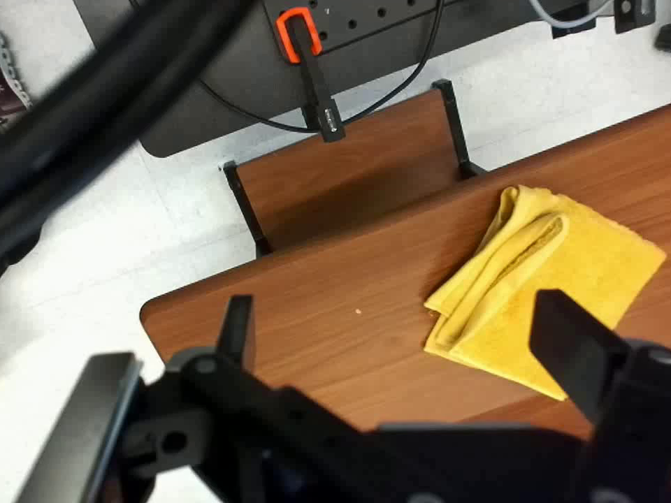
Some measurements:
Prompt: closer one? the surface at [263, 372] / the surface at [142, 277]
Response: The surface at [263, 372].

Prompt: Is the surface at [542, 375] less than 110 centimeters from the camera?
Response: Yes.

Prompt: Say the depth of the surface at [235, 358]. (Unit: centimeters)
Response: 12.2 centimeters.

Prompt: Please tell me the depth of the surface at [197, 151] as seen from the camera. (Unit: centimeters)
Response: 118.4 centimeters.

